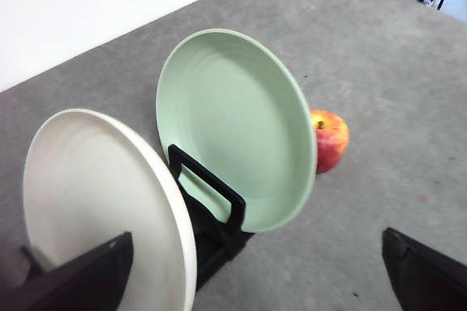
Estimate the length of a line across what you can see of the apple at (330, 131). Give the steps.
Actual size ≈ 7.0 cm
Opposite edges: (328, 111), (334, 167)
Size in the image = √((334 - 328)² + (167 - 111)²) = 56 px
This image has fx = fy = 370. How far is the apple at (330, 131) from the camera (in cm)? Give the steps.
Depth = focal length · actual size / size in the image = 370 · 7.0 / 56 = 46.2 cm
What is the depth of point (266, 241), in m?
0.411
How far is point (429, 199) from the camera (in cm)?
46.0
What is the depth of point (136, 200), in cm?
29.5
